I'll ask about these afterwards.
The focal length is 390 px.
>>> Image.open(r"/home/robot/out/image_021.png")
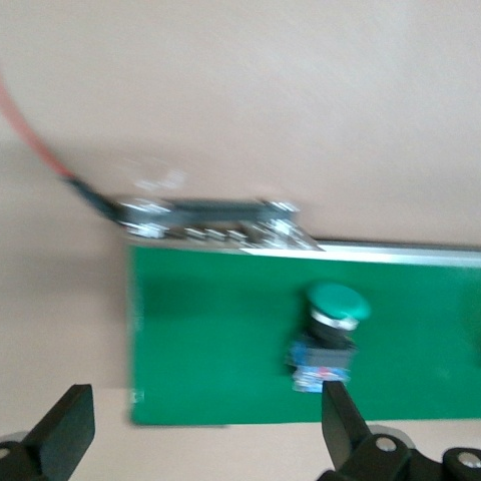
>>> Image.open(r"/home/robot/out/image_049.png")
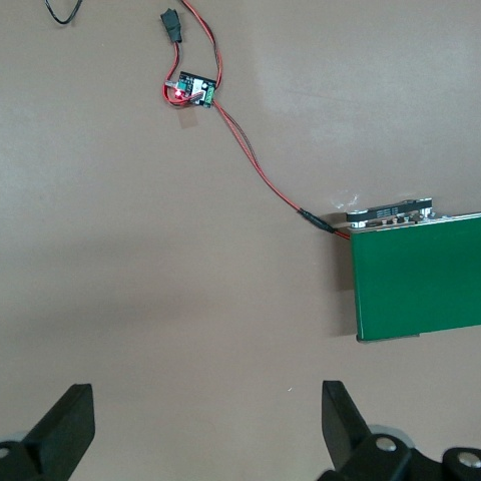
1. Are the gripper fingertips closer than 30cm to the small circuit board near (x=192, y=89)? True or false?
false
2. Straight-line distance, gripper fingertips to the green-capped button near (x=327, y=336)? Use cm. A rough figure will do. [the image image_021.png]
approx 14cm
